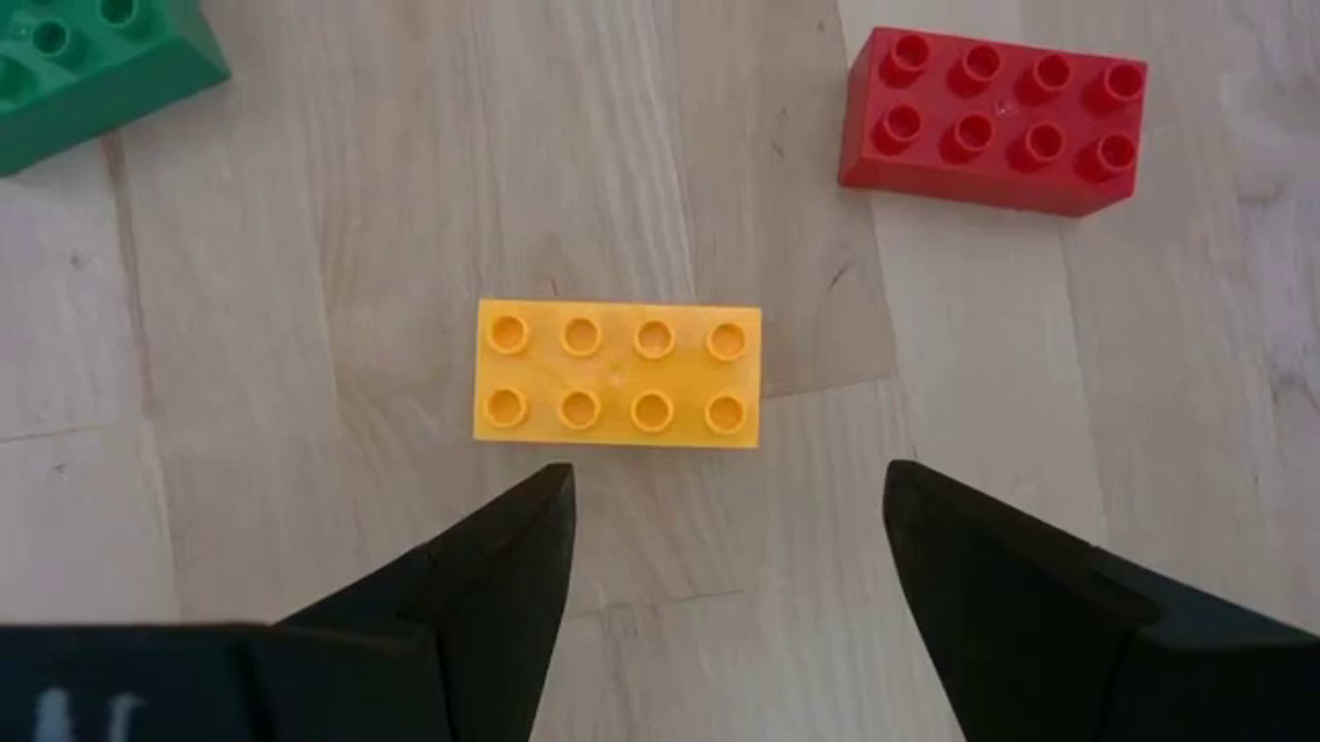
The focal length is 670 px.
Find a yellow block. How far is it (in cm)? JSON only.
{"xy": [630, 374], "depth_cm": 14.5}
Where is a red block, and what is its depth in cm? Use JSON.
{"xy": [986, 122], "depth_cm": 14.5}
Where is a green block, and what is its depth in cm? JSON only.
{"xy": [104, 58], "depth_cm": 14.9}
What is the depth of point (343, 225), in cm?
16.7
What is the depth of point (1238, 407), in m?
0.168
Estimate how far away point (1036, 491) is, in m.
0.166
